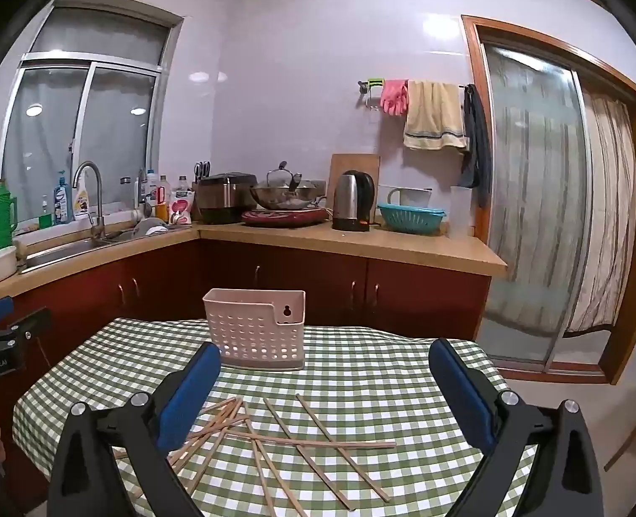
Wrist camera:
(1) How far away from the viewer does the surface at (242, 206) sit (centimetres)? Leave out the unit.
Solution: 117.8
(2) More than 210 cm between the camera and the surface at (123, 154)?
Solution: Nope.
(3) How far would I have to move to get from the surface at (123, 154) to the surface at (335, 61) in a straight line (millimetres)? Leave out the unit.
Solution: 1374
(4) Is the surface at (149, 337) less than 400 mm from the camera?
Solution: Nope.
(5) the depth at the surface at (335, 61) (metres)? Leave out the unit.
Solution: 1.150
